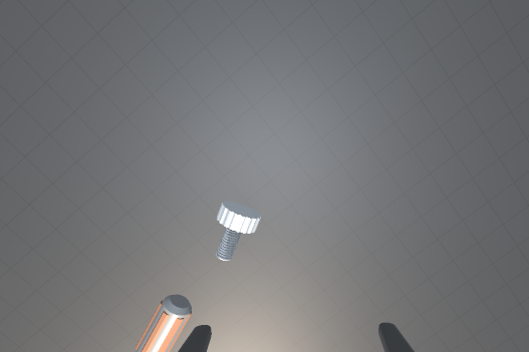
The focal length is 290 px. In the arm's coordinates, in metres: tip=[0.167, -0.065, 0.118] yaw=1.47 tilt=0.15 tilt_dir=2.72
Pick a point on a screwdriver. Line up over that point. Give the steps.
Screwdriver: at (157, 341)
Spot straight below the gripper: (288, 251)
Gap right in the image ≈ -0.082 m
Gap up in the image ≈ -0.048 m
Image right, in the arm's axes = (cos(yaw), sin(yaw)) = (cos(1.47), sin(1.47)) = (0.101, 0.995)
Image up, in the arm's axes = (-sin(yaw), cos(yaw)) = (-0.995, 0.101)
Move = gap right × image right + gap up × image up = -0.082 × (0.101, 0.995) + (-0.048) × (-0.995, 0.101) = (0.039, -0.086) m
Goal = tip + move = (0.167, -0.065) + (0.039, -0.086) = (0.206, -0.151) m
Length of the move = √(0.039² + (-0.086)²) = 0.094 m
Lined up before the move (within 0.02 m)? 0.094 ≥ 0.02, so no
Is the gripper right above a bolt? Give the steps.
Bolt: at (237, 222)
Spot straight below the gripper: (288, 251)
Gap right in the image ≈ -0.028 m
Gap up in the image ≈ 0.028 m
Image right, in the arm's axes = (cos(yaw), sin(yaw)) = (cos(1.47), sin(1.47)) = (0.101, 0.995)
Image up, in the arm's axes = (-sin(yaw), cos(yaw)) = (-0.995, 0.101)
Move = gap right × image right + gap up × image up = -0.028 × (0.101, 0.995) + 0.028 × (-0.995, 0.101) = (-0.031, -0.025) m
Goal = tip + move = (0.167, -0.065) + (-0.031, -0.025) = (0.136, -0.090) m
Length of the move = √((-0.031)² + (-0.025)²) = 0.040 m
Lined up (within 0.02 m)? 0.040 ≥ 0.02, so no
